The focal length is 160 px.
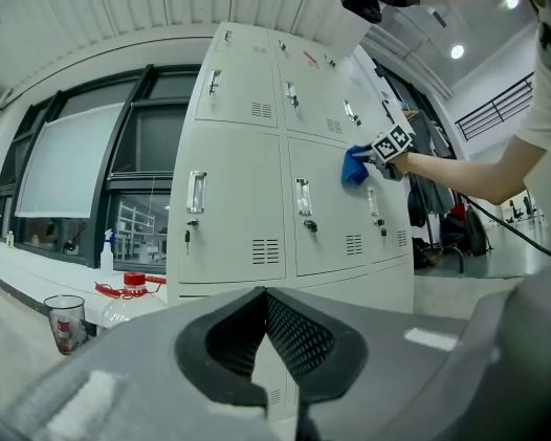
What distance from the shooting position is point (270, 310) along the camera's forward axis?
0.098 metres

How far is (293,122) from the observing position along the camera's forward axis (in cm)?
48.4

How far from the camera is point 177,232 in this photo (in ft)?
1.066

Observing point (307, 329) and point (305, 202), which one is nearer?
point (307, 329)

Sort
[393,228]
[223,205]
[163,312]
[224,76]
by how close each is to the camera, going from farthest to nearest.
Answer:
[393,228]
[224,76]
[223,205]
[163,312]

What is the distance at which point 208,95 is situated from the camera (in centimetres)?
40.2

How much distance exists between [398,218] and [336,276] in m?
0.393

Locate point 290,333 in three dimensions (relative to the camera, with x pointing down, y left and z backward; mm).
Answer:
(64, -10, -80)

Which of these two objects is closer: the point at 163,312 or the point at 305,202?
the point at 163,312

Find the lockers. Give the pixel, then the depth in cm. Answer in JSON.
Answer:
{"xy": [238, 208], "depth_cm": 37.9}

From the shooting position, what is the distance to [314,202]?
17.82 inches

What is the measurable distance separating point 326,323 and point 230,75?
0.718 meters

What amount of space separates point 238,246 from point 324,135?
47.6 centimetres

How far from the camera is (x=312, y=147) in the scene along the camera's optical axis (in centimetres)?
48.8

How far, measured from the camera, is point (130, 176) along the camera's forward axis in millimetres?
814

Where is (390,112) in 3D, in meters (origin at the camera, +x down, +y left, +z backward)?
(-0.958, -1.065, -1.102)

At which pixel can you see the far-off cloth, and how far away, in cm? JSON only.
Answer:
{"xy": [354, 164], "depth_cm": 48.6}

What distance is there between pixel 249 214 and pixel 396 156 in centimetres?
42.0

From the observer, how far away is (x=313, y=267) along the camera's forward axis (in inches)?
16.47
